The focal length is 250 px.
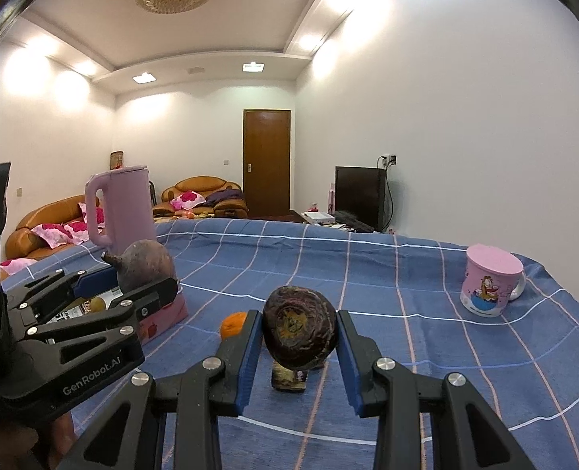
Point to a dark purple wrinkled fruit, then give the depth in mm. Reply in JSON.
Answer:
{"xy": [299, 330], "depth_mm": 102}

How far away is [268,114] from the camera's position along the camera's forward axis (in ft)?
13.671

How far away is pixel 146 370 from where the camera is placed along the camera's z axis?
184mm

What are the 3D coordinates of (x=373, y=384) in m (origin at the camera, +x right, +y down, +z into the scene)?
(0.026, 0.046, 0.062)

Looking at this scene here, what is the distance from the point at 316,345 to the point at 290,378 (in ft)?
0.333

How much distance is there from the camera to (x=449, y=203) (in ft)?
3.596

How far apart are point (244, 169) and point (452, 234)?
383.0 cm

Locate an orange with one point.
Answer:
[234,324]

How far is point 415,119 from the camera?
127.3 cm

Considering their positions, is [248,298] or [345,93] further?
[345,93]

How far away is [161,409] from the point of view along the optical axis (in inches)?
2.16

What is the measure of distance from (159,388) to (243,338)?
3.9 centimetres

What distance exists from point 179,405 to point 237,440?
0.129 m

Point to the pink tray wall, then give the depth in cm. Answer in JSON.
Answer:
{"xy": [162, 321], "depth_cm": 25.1}

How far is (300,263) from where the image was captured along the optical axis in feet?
1.440

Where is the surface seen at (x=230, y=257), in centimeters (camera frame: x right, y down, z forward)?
(-11.8, 4.3, 47.7)

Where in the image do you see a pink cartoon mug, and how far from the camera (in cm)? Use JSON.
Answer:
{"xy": [490, 284], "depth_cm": 24.7}

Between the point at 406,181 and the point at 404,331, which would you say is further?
the point at 406,181

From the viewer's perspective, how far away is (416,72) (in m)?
1.157

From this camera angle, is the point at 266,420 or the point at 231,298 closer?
the point at 266,420

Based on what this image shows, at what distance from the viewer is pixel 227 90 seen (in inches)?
152.65
